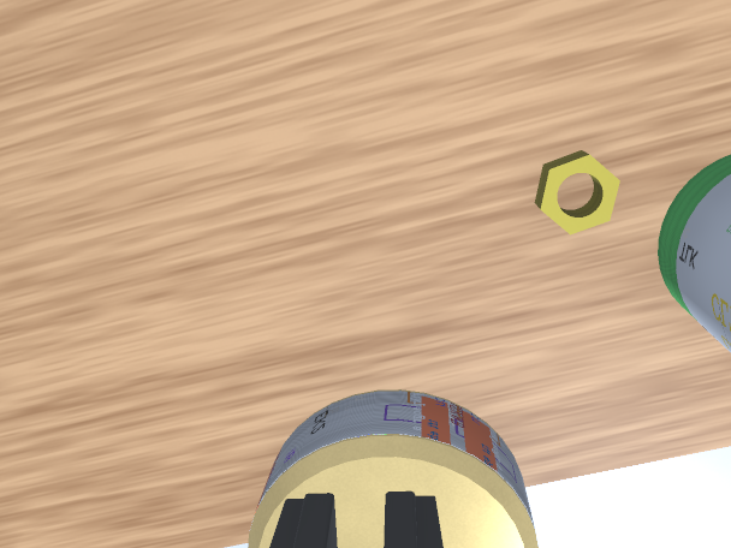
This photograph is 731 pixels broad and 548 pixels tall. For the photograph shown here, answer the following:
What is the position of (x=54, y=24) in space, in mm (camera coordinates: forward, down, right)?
(185, -68, -85)

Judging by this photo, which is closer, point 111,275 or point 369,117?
point 369,117

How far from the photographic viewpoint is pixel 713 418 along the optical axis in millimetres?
204

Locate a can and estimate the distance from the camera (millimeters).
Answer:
(403, 457), 177 millimeters

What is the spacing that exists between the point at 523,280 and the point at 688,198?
0.050 m

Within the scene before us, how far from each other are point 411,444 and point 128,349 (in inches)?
3.81

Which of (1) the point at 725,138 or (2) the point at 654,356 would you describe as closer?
(1) the point at 725,138

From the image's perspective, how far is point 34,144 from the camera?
7.71 inches

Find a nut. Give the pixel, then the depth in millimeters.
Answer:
[594, 204], 181 millimeters

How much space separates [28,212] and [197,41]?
0.073 m

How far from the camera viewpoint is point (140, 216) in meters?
0.200

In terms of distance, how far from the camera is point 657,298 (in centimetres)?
19.4

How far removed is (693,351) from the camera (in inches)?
7.78

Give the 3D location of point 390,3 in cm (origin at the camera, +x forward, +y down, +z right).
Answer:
(17.6, -7.2, 0.7)

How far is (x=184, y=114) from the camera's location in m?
0.190

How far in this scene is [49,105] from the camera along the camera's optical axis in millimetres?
192

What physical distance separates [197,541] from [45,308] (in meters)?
0.095

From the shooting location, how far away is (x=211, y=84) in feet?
0.612
